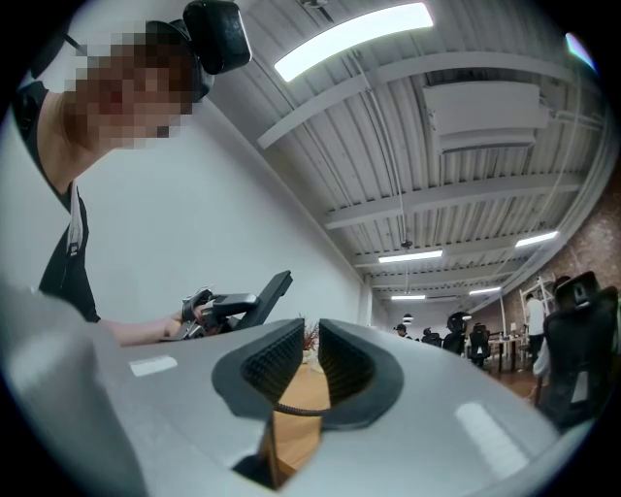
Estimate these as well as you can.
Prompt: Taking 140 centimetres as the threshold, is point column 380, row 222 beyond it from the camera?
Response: Yes.

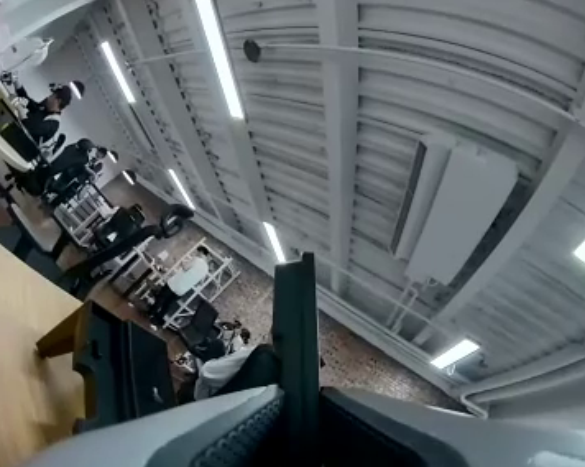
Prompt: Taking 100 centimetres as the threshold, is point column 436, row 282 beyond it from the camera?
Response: Yes.

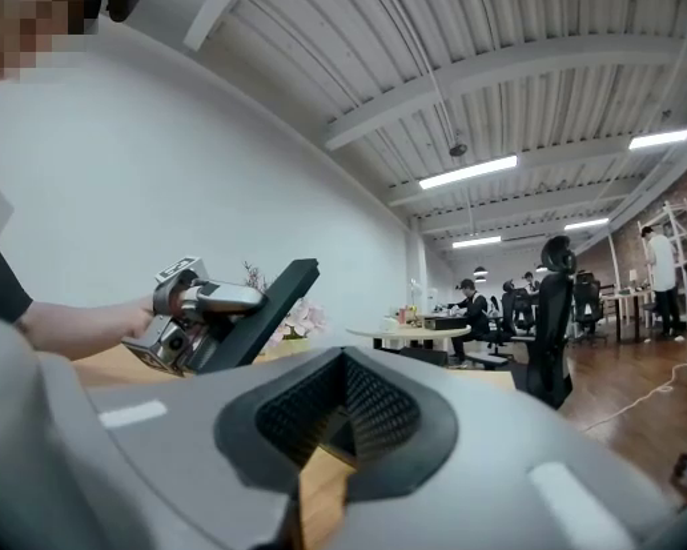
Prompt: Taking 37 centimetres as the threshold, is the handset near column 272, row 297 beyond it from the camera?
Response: No.

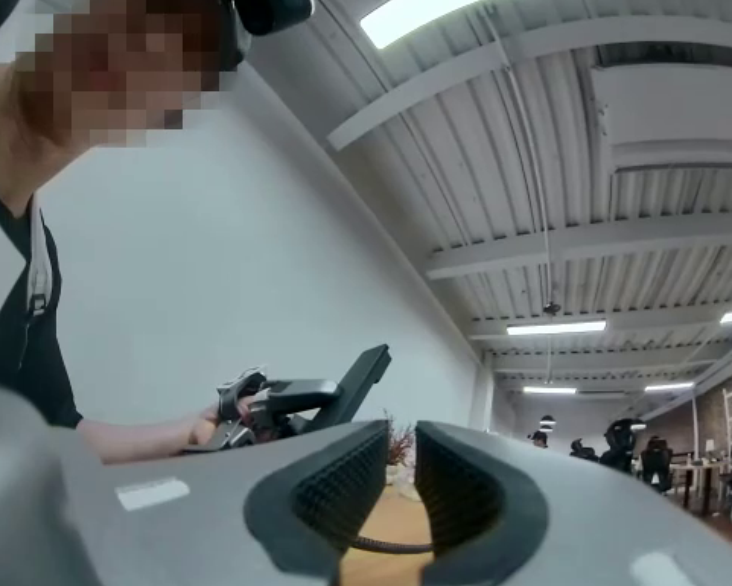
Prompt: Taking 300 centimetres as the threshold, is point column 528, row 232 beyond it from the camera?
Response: No.

